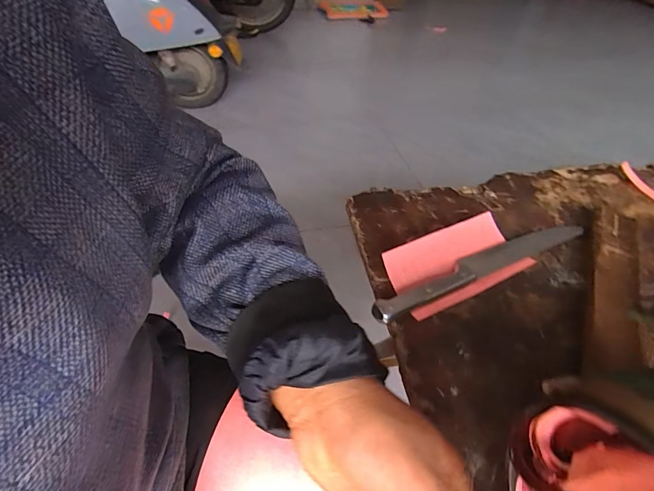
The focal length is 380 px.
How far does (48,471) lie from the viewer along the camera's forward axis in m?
0.166

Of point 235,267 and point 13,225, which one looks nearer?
point 13,225

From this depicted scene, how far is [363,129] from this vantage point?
197.1 cm

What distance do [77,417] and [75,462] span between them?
22 millimetres

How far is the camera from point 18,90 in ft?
0.494

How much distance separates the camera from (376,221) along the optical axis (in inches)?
18.24

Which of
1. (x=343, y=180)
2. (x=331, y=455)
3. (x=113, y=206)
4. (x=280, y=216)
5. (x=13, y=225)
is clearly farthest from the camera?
(x=343, y=180)

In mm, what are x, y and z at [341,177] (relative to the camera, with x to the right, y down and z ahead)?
(62, -299, 1681)

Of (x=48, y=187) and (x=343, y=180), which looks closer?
(x=48, y=187)

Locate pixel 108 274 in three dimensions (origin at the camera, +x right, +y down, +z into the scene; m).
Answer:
(-0.111, 0.015, 0.192)

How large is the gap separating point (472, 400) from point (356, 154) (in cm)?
173.1

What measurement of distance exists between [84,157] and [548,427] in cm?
25.3

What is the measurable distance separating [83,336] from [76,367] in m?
0.014

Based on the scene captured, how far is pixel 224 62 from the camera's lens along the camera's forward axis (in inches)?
69.87

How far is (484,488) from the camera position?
268 mm

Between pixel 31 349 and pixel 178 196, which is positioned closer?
pixel 31 349

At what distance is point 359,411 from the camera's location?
0.213 meters

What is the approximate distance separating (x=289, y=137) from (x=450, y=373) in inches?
73.38

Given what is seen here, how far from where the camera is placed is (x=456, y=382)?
322 millimetres

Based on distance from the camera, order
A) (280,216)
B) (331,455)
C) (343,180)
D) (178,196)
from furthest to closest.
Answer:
1. (343,180)
2. (280,216)
3. (178,196)
4. (331,455)

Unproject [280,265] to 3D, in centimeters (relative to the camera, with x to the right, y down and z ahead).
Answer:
(-3.4, 1.4, 27.7)

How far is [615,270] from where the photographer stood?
40.2cm

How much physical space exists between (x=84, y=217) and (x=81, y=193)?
0.036 feet
